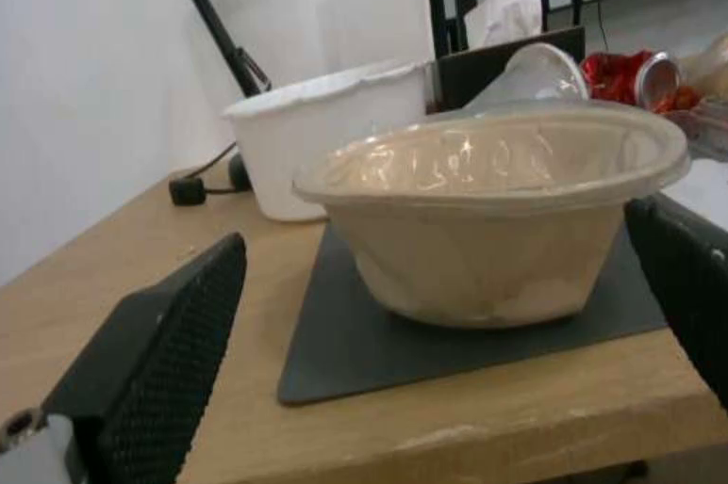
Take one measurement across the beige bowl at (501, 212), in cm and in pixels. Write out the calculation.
Physical size ≈ 13.1 cm
Opposite edges: (476, 109), (529, 324)
Apparent size = sqrt((529 - 476)^2 + (324 - 109)^2) = 221 px
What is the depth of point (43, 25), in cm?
76.5
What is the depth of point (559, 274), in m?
0.20
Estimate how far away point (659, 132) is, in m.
0.22
